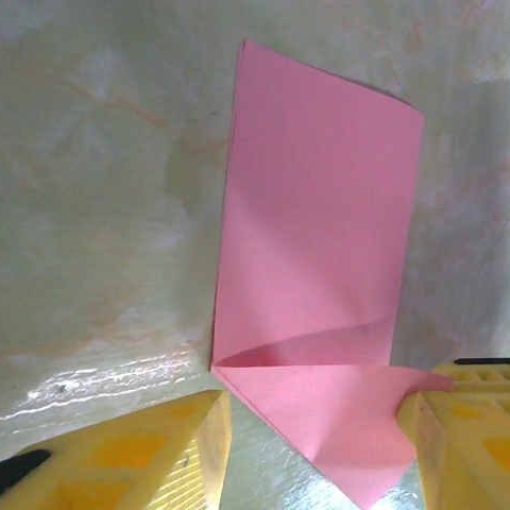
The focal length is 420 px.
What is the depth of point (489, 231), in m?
0.276
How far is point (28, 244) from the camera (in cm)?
9.0
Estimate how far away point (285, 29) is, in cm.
12.7
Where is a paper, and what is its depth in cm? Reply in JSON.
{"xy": [324, 149], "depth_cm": 15.0}
